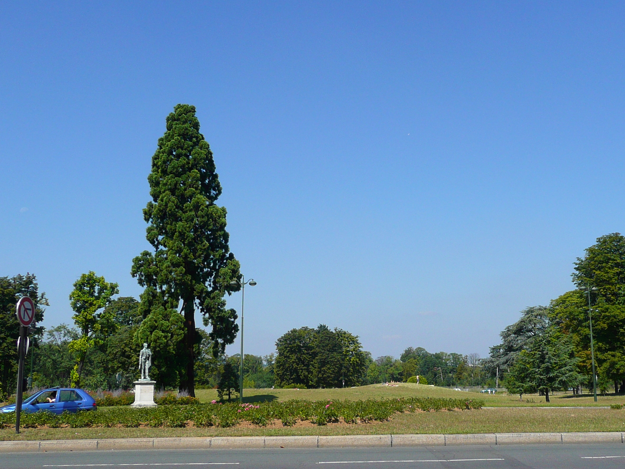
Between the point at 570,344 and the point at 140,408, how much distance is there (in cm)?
3785

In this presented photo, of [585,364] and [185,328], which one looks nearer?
[185,328]

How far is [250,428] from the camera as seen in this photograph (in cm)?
1726

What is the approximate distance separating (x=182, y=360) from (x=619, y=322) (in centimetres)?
3832

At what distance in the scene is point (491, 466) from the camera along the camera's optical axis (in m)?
10.9

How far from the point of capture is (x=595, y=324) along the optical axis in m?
50.8

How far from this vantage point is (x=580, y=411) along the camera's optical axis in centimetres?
2536

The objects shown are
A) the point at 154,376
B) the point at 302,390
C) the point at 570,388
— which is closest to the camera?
the point at 154,376

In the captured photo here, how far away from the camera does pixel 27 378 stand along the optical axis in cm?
7409

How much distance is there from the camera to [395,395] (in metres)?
54.0

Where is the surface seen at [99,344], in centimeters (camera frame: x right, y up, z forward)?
(-2063, -1079, 5923)

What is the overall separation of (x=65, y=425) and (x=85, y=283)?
1661 inches

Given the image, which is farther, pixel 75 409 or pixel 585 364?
pixel 585 364

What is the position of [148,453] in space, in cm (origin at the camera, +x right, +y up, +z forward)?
(-392, -527, 1443)

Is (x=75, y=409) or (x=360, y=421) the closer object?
(x=360, y=421)

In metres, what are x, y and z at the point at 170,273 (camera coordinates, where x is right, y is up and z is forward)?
(-9.39, -2.65, 40.24)

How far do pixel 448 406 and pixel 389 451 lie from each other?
12110 mm

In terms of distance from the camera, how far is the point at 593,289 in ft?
163

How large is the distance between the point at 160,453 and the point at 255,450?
7.33ft

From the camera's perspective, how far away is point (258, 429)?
55.9 feet

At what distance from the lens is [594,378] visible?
151ft

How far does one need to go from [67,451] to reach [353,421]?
7753mm

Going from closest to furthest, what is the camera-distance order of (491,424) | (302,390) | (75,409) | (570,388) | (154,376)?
(491,424), (75,409), (154,376), (570,388), (302,390)
